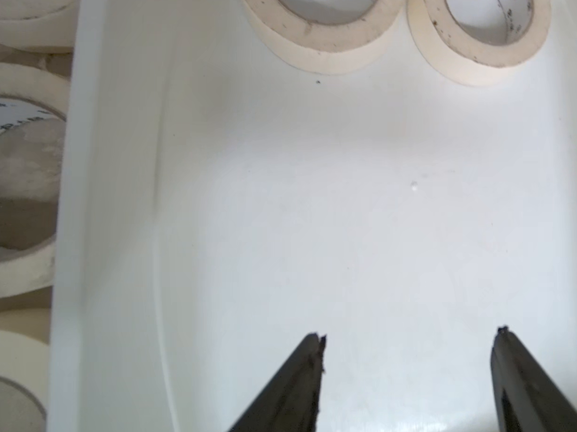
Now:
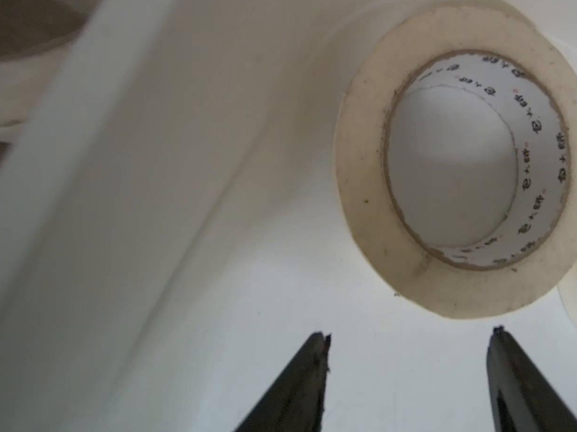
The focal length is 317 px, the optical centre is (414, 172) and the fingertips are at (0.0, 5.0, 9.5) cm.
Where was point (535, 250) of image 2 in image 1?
[372, 7]
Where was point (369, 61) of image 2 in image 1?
out of view
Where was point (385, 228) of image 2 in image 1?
[279, 13]
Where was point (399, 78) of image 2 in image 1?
out of view
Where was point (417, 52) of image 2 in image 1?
out of view
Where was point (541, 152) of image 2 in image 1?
out of view
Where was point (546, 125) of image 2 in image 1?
out of view
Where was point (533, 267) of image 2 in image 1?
[374, 16]
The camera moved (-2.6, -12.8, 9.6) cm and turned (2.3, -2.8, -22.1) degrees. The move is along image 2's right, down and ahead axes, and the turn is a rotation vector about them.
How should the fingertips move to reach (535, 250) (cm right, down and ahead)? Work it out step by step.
Same point in image 1: (372, 7)
Lens distortion: small, but non-square pixels can throw off triangulation
Depth by eye ≈ 12.6 cm
Right of the camera ≈ 4.8 cm
Down from the camera ≈ 2.9 cm
Offset = (right, down, depth) − fingertips = (4.8, 2.9, 12.6) − (0.0, 5.0, 9.5) = (4.8, -2.1, 3.1) cm
Between the fingers? no
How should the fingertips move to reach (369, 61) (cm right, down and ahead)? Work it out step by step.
Same point in image 1: out of view, so can't triangulate
Depth by eye ≈ 11.3 cm
Right of the camera ≈ -1.6 cm
Down from the camera ≈ -3.7 cm
Offset = (right, down, depth) − fingertips = (-1.6, -3.7, 11.3) − (0.0, 5.0, 9.5) = (-1.6, -8.7, 1.8) cm
Between the fingers? no
